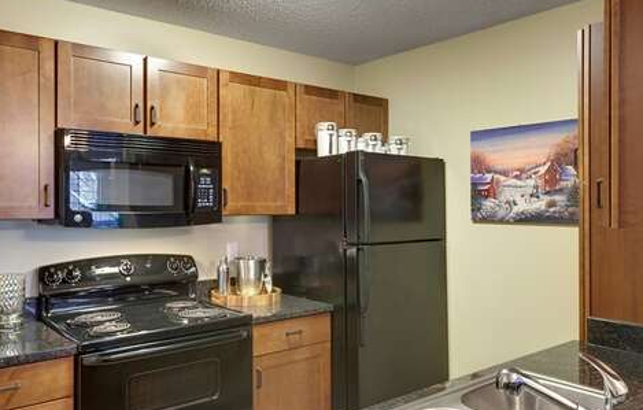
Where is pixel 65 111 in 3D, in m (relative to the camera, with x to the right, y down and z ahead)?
(-1.15, -0.42, 2.32)

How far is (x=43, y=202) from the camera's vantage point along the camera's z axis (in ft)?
7.51

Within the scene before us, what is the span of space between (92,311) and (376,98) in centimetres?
223

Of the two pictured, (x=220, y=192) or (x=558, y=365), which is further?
(x=220, y=192)

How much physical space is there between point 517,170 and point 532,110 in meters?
0.34

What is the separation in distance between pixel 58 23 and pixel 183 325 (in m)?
1.63

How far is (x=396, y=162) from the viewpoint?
2969mm

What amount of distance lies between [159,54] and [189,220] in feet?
3.28

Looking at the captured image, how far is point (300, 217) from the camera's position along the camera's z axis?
3109 mm

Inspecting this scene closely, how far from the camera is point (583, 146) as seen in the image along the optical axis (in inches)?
76.9

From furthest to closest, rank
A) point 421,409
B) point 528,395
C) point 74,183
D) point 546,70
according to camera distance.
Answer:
point 546,70, point 74,183, point 528,395, point 421,409

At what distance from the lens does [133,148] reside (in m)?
2.49

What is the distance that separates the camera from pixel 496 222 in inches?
118

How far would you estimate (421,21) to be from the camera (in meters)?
2.88

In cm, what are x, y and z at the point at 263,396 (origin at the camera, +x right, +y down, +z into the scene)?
(-29, 96, 263)

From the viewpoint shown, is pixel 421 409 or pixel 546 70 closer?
pixel 421 409

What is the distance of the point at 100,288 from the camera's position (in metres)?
2.67

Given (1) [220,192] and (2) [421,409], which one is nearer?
(2) [421,409]

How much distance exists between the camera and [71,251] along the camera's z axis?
2669 mm

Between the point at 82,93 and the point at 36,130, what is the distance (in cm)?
27

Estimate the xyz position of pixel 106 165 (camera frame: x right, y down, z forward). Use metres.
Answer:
(-1.00, -0.19, 2.40)

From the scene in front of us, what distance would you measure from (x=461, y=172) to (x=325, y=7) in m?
1.30

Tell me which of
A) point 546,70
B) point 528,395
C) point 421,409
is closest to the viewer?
point 421,409
